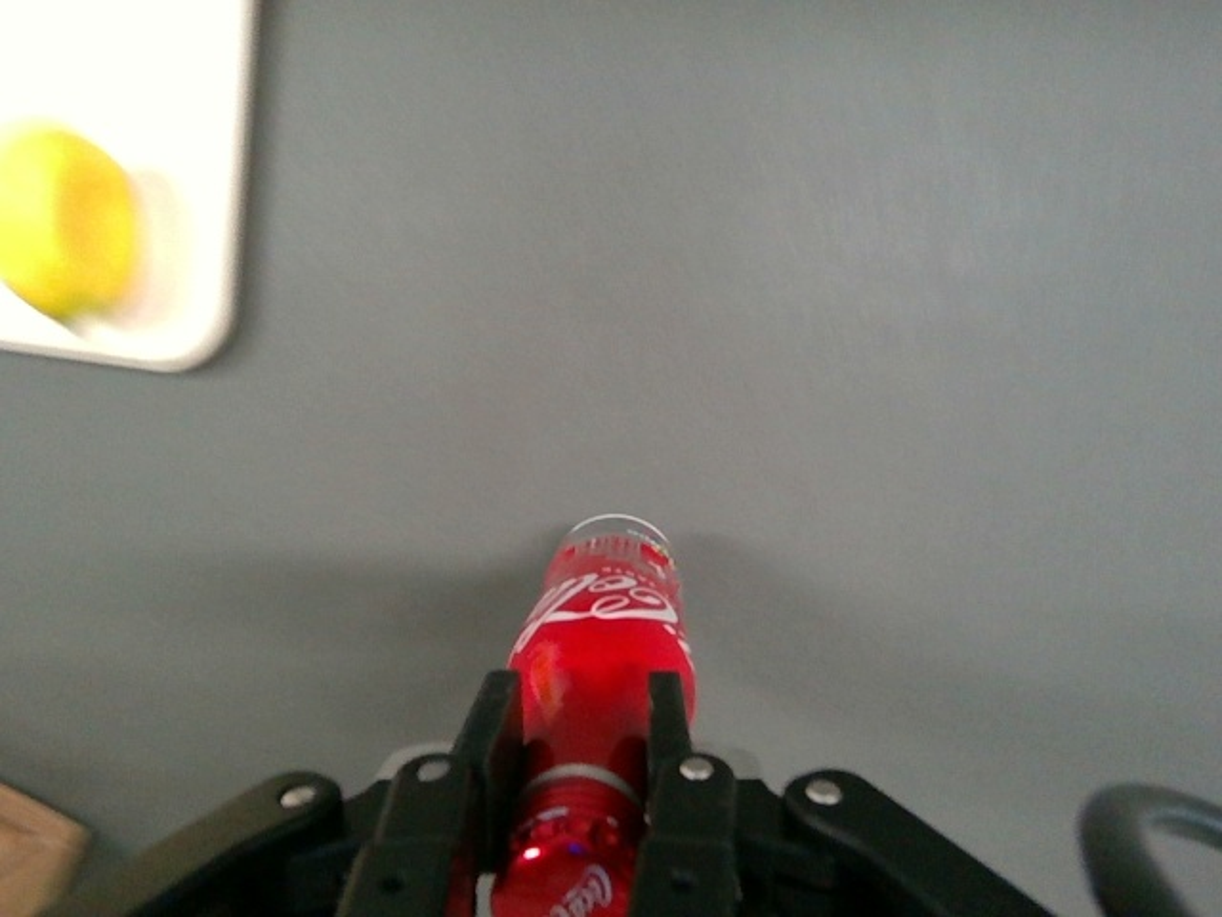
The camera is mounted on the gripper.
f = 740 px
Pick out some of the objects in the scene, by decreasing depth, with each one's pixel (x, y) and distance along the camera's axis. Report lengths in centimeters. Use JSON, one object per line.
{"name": "white tray", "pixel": [163, 86], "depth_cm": 34.5}
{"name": "yellow lemon", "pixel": [69, 213], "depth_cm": 30.0}

